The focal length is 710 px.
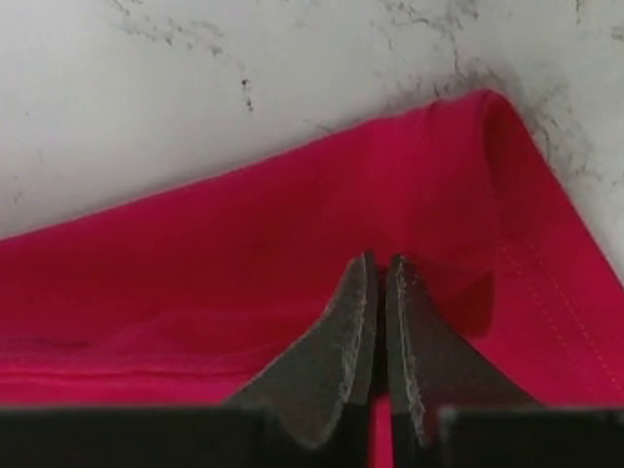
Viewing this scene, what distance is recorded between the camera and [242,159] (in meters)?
0.201

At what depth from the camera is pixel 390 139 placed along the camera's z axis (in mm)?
184

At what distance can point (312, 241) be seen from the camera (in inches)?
7.87

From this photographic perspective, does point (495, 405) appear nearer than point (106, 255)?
Yes

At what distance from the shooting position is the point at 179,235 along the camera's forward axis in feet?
0.694

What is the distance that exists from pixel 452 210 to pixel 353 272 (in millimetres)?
54

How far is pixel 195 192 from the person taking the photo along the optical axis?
0.206 meters

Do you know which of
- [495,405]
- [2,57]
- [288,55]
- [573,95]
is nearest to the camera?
[495,405]

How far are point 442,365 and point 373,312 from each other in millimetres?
26

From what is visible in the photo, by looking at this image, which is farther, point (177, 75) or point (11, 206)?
point (11, 206)

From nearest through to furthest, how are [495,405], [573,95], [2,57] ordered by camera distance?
1. [495,405]
2. [573,95]
3. [2,57]

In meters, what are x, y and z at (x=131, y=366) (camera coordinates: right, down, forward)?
(-0.052, 0.039, 0.220)

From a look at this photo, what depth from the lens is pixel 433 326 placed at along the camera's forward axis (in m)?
0.105

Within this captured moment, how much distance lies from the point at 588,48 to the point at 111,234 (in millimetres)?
144

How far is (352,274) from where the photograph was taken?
13.6 cm

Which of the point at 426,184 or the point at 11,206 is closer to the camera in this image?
the point at 426,184

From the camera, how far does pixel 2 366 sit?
236 mm

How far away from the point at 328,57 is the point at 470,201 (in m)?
0.053

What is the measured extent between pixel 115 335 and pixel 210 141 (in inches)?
2.70

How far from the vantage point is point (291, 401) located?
8.1 centimetres

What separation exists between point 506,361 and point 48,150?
14.7 cm

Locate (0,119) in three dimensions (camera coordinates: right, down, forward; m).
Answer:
(-0.094, -0.035, 0.225)

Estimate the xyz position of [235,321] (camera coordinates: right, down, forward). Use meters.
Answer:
(-0.022, 0.025, 0.215)
